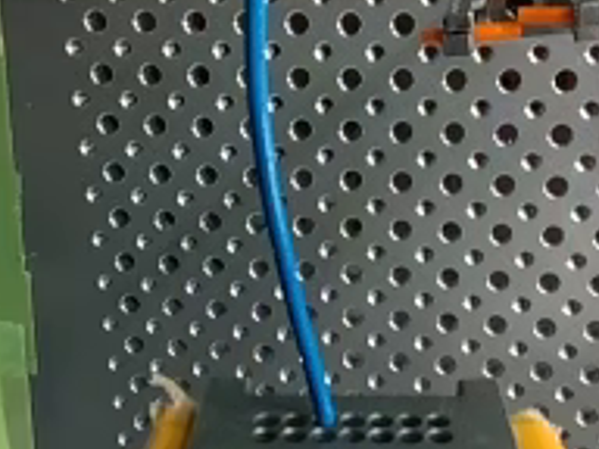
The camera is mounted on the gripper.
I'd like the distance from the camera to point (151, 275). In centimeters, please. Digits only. 40.9
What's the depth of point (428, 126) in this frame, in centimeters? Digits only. 36.3
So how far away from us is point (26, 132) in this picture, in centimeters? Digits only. 39.9
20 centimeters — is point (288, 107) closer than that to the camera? No.
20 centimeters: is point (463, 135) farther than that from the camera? Yes.
